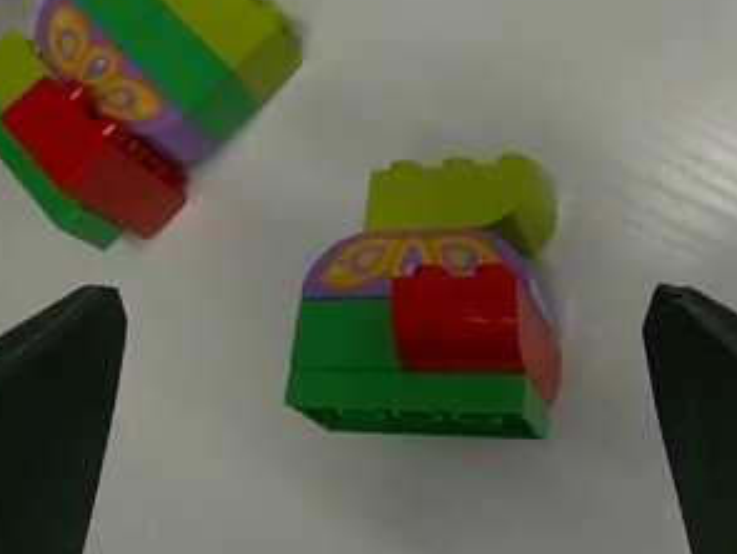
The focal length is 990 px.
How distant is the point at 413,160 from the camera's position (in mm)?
301

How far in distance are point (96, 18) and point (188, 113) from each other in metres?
0.04

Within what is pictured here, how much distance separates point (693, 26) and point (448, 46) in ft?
0.24

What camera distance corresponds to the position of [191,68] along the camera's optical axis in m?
0.29

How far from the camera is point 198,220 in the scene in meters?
0.33

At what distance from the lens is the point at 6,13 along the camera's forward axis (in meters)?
0.36

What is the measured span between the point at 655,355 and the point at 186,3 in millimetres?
198

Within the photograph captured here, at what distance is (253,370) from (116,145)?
87mm

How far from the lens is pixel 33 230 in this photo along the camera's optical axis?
351mm

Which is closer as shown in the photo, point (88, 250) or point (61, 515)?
point (61, 515)

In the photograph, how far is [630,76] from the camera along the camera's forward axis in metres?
0.28

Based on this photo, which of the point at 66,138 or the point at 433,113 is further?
the point at 433,113

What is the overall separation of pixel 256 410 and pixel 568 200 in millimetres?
119

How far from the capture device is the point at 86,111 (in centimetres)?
28.0

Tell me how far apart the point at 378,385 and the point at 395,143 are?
3.38 inches

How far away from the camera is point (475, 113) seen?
0.964 feet

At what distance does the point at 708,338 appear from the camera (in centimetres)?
12.2

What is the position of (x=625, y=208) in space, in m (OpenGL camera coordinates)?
(0.074, 0.020, -0.279)

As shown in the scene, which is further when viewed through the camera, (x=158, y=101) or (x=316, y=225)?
(x=316, y=225)

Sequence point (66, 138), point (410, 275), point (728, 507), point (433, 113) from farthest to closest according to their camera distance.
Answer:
1. point (433, 113)
2. point (66, 138)
3. point (410, 275)
4. point (728, 507)

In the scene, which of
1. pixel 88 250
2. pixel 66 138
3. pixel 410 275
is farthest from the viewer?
pixel 88 250

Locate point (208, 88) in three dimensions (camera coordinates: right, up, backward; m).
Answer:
(-0.047, 0.055, -0.286)

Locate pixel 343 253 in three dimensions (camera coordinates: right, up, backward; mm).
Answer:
(-7, 7, -269)
